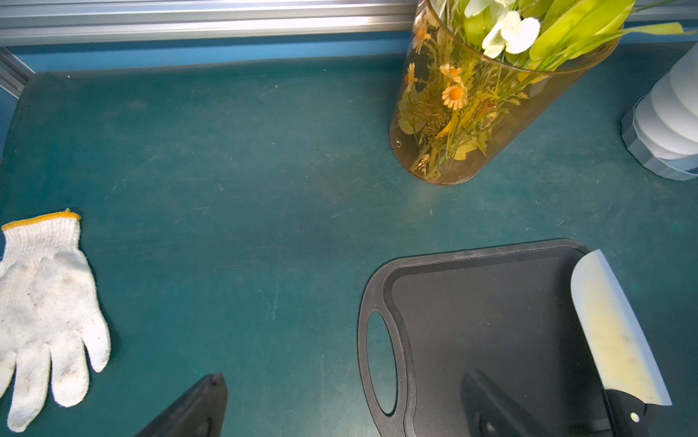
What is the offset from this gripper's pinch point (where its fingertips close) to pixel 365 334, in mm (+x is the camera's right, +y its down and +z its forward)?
(23, 56, 174)

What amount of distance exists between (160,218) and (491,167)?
1.412 feet

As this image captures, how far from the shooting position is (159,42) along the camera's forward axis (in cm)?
33.6

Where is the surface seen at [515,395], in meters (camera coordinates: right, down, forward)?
(0.181, 0.162, 0.258)

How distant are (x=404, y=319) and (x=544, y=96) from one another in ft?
0.761

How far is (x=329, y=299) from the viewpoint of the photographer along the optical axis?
0.911 ft

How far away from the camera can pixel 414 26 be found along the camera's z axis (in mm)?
216

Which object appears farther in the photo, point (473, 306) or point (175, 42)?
point (175, 42)

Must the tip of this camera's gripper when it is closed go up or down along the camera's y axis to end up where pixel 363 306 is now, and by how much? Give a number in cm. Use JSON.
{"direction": "down", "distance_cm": 2.9}

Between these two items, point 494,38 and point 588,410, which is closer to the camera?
point 494,38

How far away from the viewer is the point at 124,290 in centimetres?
27.1

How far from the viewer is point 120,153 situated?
0.319 metres

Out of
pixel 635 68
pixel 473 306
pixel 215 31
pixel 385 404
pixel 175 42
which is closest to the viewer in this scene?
pixel 385 404

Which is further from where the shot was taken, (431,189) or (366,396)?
(431,189)

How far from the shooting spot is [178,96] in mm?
347

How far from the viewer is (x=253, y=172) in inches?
12.50

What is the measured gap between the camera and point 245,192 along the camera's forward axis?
1.015 feet

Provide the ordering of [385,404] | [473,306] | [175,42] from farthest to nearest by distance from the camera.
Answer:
[175,42]
[473,306]
[385,404]

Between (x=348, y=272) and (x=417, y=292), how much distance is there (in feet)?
0.271

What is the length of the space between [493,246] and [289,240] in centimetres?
25.1

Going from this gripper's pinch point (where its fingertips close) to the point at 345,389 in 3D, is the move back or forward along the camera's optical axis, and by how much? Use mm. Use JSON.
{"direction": "forward", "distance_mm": 159}

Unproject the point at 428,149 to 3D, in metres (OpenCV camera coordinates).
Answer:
(0.096, -0.088, 0.283)

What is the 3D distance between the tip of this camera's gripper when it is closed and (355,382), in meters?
0.188

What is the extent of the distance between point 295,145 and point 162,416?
1.008ft

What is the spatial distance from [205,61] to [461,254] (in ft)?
1.452

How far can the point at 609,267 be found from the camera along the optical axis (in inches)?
11.87

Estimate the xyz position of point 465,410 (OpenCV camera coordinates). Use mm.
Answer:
(43, 60, 87)
